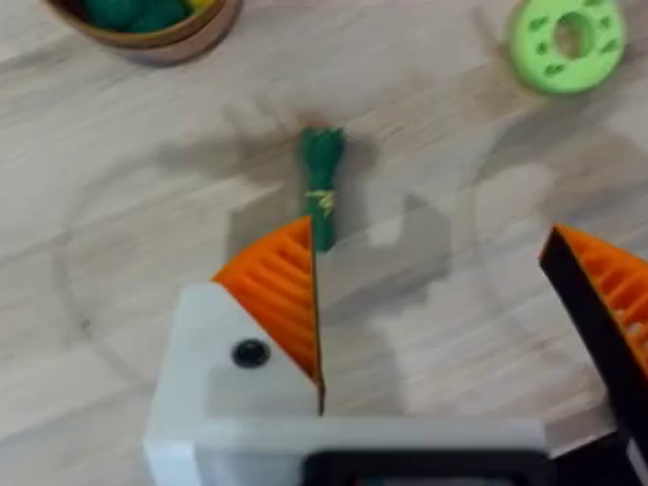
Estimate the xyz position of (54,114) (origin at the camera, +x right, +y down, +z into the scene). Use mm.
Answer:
(-219, -105, 396)

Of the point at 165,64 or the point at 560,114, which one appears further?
the point at 560,114

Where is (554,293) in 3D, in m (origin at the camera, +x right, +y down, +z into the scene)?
(0.205, 0.045, 0.442)

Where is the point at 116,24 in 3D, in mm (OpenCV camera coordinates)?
(-147, -154, 346)

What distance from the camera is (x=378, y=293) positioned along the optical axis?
1.393 ft

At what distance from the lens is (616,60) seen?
42.7 centimetres

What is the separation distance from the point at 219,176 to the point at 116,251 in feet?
0.34

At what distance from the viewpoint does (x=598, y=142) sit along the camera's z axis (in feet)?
1.47

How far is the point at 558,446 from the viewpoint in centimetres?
44.5

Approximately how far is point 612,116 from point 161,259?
417 millimetres

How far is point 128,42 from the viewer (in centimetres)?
33.4

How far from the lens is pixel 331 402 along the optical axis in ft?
1.38

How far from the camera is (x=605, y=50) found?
0.43 m

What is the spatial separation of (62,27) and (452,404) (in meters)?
0.46

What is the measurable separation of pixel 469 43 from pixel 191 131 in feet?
0.83

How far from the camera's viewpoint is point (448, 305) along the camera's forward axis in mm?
431

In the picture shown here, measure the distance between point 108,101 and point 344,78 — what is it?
198 millimetres

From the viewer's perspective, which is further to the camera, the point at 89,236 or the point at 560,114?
the point at 560,114

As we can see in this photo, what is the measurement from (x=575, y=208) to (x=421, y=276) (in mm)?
153

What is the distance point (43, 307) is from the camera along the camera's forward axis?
1.295 feet
